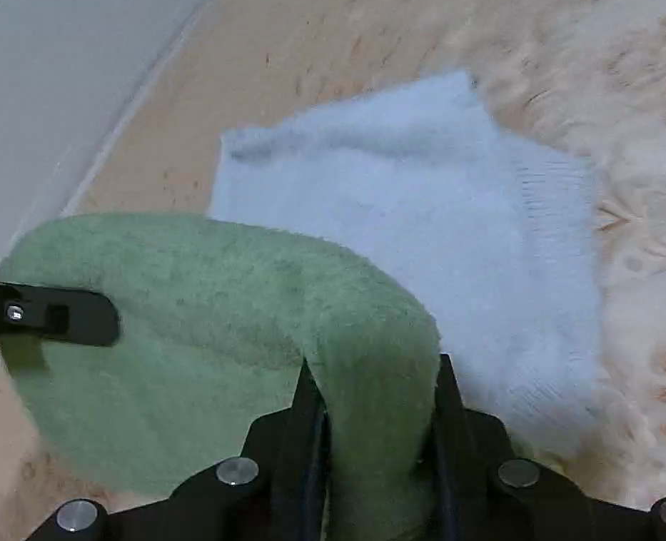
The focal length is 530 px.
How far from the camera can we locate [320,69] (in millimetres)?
524

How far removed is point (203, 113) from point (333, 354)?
55.8 centimetres

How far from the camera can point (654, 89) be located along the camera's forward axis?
13.12 inches

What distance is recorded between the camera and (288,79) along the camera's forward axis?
541mm

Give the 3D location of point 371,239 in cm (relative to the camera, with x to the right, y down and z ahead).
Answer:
(2.6, -2.1, 35.9)

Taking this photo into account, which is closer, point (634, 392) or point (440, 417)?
point (440, 417)

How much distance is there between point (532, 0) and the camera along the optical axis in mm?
440

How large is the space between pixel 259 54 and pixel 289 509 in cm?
61.6

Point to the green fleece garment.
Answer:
[232,310]

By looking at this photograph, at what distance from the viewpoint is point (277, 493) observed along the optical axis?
0.068 metres

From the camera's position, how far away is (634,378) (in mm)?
257

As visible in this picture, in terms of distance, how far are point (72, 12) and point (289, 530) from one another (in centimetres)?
78.3

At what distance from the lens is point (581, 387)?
0.260 metres

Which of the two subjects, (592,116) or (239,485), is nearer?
(239,485)

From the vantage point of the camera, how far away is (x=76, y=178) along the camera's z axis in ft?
2.267

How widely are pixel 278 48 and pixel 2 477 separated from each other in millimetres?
577

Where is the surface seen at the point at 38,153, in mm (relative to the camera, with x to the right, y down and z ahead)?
(-416, -155, 648)

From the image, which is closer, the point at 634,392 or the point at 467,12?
the point at 634,392
